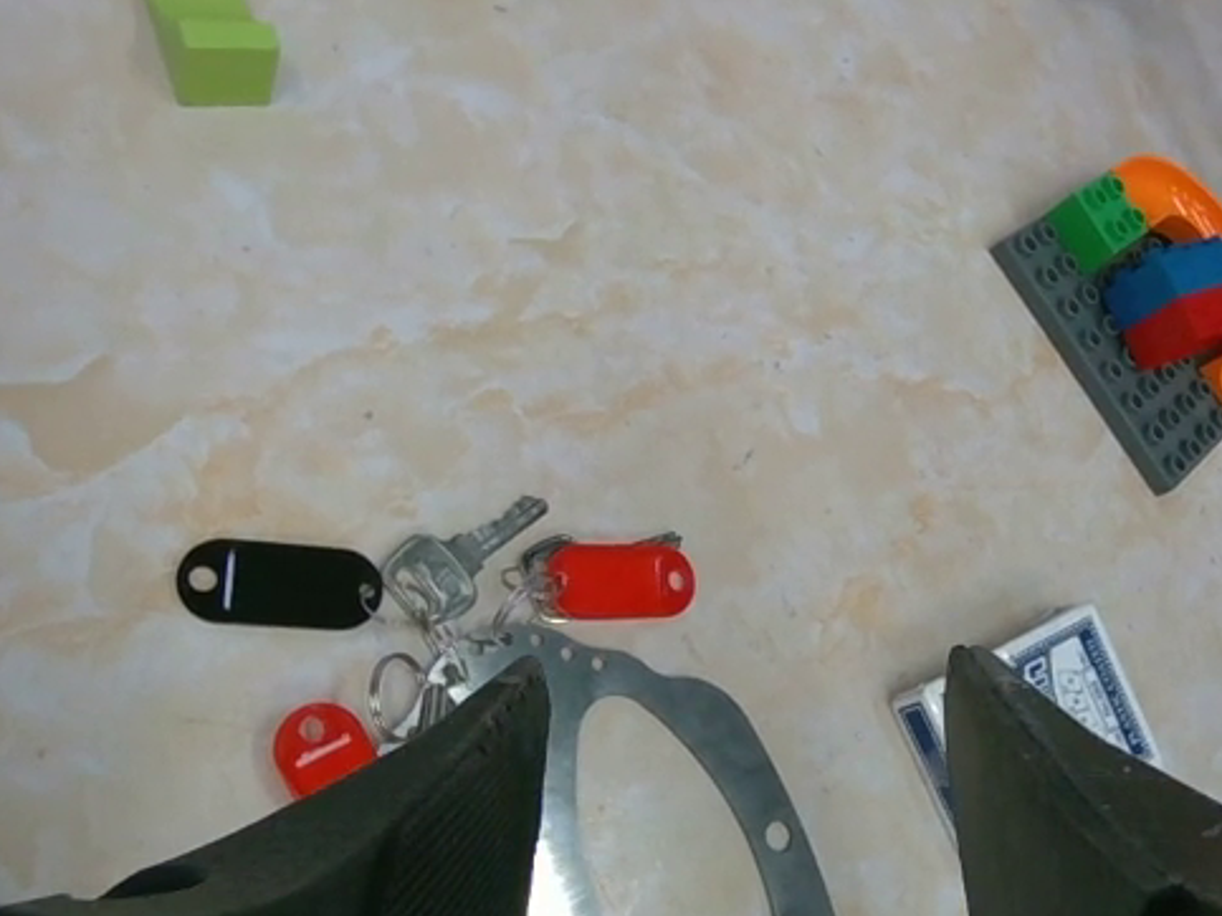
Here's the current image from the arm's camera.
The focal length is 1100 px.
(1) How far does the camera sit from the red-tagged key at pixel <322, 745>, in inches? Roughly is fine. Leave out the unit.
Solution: 10
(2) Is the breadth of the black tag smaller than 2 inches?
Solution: yep
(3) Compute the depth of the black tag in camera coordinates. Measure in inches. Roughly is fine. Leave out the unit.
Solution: 11
